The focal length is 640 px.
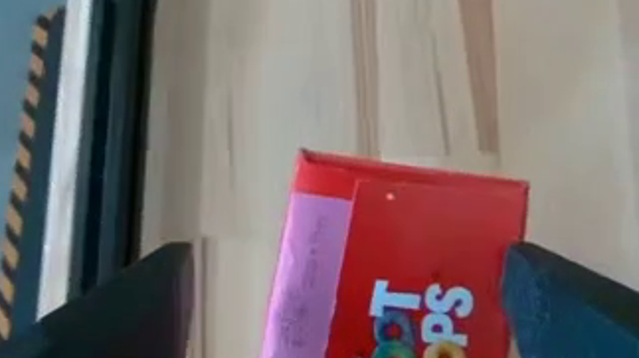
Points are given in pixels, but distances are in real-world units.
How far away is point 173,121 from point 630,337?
0.693ft

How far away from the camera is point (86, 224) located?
0.244m

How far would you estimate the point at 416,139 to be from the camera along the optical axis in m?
0.236

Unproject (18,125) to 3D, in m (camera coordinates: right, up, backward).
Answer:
(-0.620, 0.110, -1.293)

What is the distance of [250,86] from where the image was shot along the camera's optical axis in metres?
0.254

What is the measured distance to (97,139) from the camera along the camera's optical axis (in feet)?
0.818

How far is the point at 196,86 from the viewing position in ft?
0.850

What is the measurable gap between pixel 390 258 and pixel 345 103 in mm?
136

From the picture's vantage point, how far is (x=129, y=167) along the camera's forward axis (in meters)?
0.254

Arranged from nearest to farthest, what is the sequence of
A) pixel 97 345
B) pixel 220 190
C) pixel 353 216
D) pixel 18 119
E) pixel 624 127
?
pixel 97 345
pixel 353 216
pixel 624 127
pixel 220 190
pixel 18 119

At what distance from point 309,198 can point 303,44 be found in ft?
0.472

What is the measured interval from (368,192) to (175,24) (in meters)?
0.177

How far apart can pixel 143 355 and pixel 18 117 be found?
1364mm

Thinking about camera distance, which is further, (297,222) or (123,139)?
(123,139)

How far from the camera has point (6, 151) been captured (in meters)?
1.289

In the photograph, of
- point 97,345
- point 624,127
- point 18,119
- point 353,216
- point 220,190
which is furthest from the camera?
point 18,119

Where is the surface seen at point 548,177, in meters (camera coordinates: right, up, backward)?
(0.079, 0.001, -0.223)

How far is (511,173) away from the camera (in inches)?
8.90

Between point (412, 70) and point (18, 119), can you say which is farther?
point (18, 119)

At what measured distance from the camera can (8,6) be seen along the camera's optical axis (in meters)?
1.347

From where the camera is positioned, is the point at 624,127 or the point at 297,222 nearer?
the point at 297,222

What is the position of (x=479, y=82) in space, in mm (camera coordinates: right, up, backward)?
(58, 35, -234)

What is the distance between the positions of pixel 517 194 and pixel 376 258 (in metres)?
0.028
